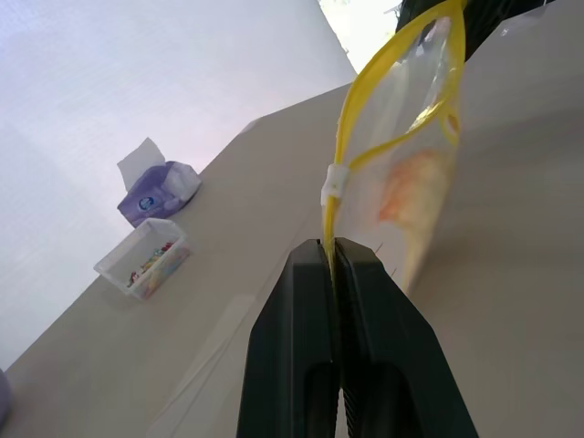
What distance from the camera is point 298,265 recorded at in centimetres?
7.7

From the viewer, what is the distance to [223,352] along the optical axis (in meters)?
0.343

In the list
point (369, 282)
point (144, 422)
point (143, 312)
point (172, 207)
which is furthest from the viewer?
point (172, 207)

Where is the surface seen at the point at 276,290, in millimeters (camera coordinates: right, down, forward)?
(-4, 15, 78)

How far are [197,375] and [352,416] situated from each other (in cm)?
30.5

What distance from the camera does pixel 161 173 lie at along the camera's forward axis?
776mm

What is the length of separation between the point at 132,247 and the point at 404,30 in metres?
0.615

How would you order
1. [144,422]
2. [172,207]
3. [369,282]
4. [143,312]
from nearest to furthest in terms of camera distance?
[369,282], [144,422], [143,312], [172,207]

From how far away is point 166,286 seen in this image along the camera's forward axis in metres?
0.521

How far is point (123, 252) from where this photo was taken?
625 mm

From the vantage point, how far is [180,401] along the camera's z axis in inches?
12.78

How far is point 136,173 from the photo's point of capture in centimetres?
80.2

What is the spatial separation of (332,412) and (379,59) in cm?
9.2

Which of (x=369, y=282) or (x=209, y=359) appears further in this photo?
(x=209, y=359)

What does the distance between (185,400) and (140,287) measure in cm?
26.1

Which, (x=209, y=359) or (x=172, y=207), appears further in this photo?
(x=172, y=207)

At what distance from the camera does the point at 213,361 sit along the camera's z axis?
34.0 centimetres

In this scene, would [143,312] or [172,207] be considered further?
[172,207]

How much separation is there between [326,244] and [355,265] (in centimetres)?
1.5

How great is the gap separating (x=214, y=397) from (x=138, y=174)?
0.620 metres

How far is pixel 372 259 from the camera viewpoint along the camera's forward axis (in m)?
0.080

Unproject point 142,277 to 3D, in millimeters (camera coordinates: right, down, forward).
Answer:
(-222, 83, 540)

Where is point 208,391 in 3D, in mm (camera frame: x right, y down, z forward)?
(-73, 145, 315)
